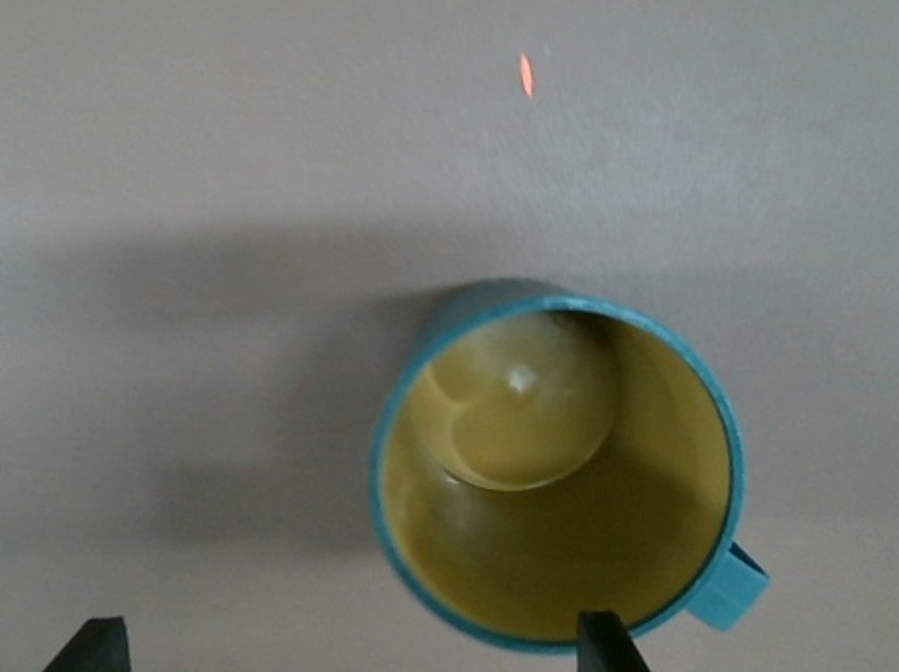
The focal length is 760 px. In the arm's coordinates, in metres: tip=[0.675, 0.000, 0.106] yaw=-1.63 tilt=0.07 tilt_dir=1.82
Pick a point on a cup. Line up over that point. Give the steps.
Cup: pixel (559, 456)
Spot straight below the gripper: (389, 481)
Gap right in the image ~ 0.058 m
Gap up in the image ~ 0.009 m
Image right, in the arm's axes = (cos(yaw), sin(yaw)) = (cos(-1.63), sin(-1.63)) = (-0.059, -0.998)
Image up, in the arm's axes = (-sin(yaw), cos(yaw)) = (0.998, -0.059)
Move = gap right * image right + gap up * image up = 0.058 * (-0.059, -0.998) + 0.009 * (0.998, -0.059) = (0.006, -0.058) m
Target = tip + move = (0.675, 0.000) + (0.006, -0.058) = (0.681, -0.058) m
Length of the move = sqrt(0.006**2 + (-0.058)**2) = 0.058 m
Already lined up (within 0.02 m)? 0.058 >= 0.02, so no
